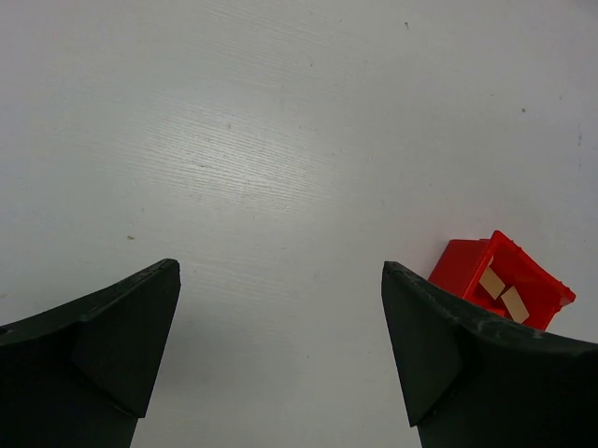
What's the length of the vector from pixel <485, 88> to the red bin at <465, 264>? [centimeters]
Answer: 24.7 cm
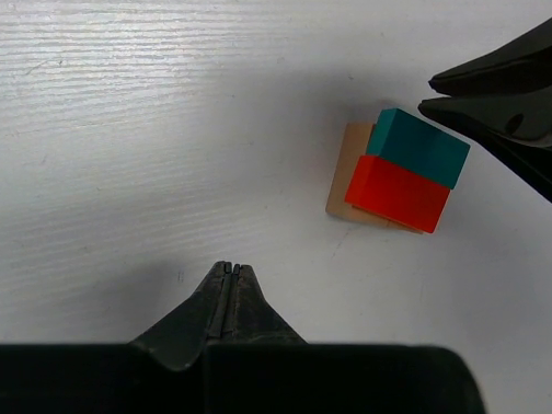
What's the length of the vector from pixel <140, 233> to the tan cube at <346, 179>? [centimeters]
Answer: 11.0 cm
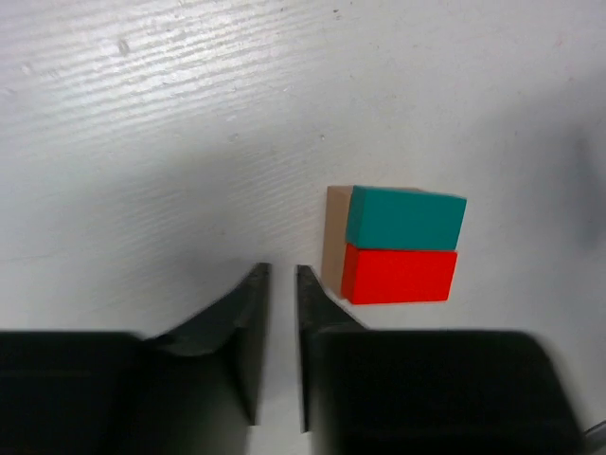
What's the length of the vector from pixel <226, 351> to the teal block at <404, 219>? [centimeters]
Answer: 10.9 cm
